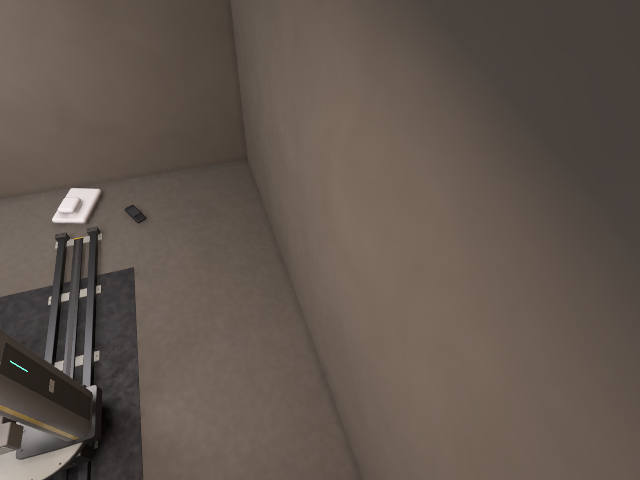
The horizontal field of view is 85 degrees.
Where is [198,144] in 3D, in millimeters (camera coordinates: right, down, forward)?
(-1019, -801, 2945)

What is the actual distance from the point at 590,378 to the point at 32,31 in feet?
9.56

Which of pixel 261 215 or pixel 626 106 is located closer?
pixel 626 106

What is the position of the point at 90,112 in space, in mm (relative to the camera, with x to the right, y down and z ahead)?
(-1615, -897, 2470)

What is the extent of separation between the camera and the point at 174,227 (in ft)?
8.75

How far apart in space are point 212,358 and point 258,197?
1.37m

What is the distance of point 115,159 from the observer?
2794 millimetres

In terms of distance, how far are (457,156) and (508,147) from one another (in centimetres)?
10.6

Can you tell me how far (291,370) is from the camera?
2054 millimetres

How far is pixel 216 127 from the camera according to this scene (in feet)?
9.46

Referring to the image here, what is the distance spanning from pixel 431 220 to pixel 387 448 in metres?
0.98

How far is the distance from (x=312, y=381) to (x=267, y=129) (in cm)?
148.6

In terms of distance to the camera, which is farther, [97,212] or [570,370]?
[97,212]

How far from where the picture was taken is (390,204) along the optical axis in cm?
84.3

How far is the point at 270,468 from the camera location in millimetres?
1744

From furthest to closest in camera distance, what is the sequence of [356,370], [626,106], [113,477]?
1. [113,477]
2. [356,370]
3. [626,106]

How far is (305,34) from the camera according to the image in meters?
1.13

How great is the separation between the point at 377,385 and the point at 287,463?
894 millimetres

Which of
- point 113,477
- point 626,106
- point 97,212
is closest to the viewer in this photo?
point 626,106

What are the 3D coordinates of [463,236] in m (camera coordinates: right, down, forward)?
(0.252, -0.006, 0.617)

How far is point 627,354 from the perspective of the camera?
15.60 inches

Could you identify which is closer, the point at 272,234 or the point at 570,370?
the point at 570,370

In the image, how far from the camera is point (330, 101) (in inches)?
41.49
